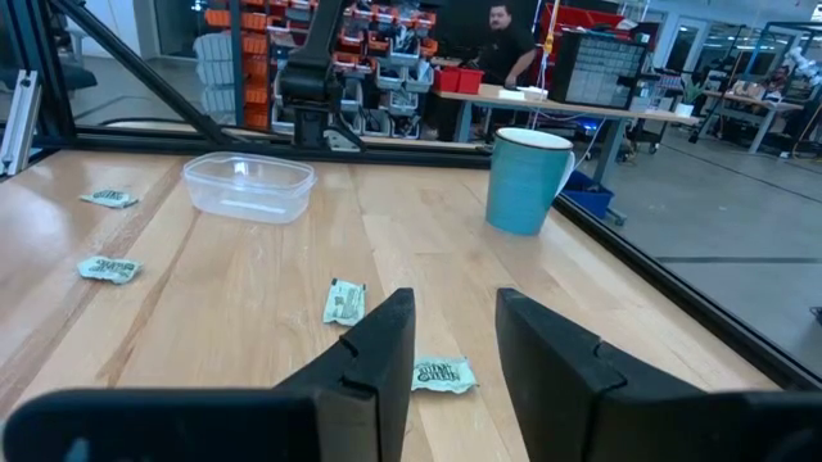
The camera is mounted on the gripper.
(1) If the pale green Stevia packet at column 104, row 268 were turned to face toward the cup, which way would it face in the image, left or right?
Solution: right
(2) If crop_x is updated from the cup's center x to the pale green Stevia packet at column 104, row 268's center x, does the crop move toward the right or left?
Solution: left
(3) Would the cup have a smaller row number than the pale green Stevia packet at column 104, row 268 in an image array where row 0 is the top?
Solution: yes
